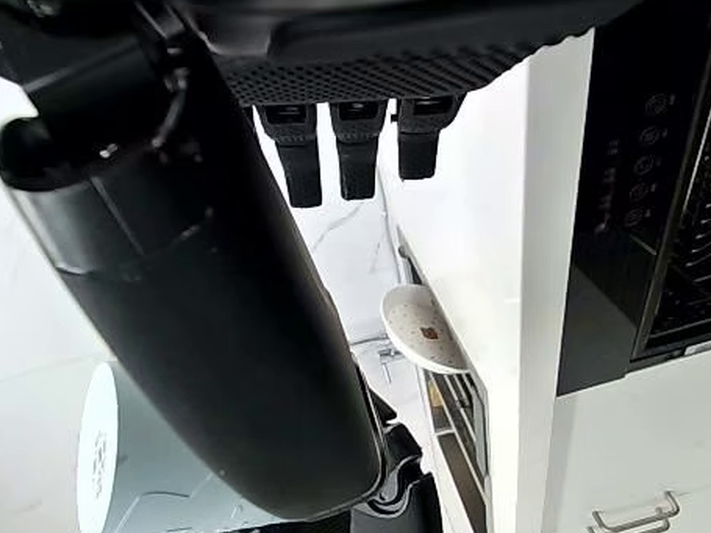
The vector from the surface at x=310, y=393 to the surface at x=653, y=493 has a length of 93.8 cm.
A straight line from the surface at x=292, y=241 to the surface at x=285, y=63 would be 2.4 cm long.
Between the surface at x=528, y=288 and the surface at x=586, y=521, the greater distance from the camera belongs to the surface at x=586, y=521.
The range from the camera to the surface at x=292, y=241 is 6.8 cm.
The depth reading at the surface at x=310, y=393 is 7.3 cm.
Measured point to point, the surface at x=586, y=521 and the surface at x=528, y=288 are 63.1 cm apart.
